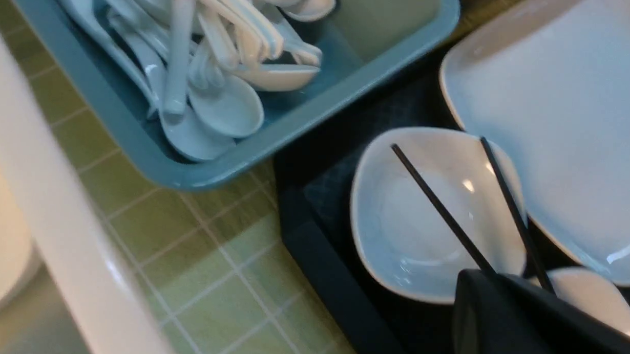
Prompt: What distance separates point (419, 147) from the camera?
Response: about 32.9 cm

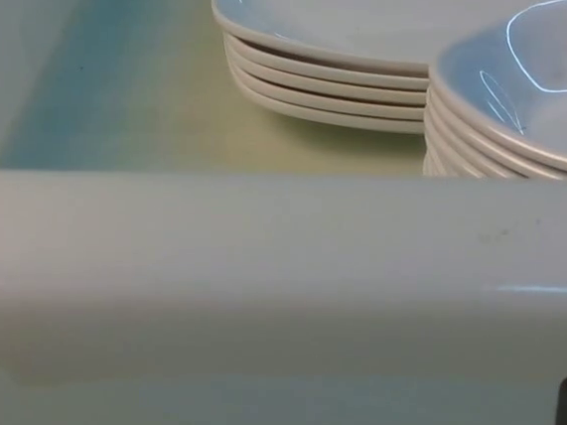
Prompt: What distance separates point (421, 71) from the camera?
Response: about 37.3 cm

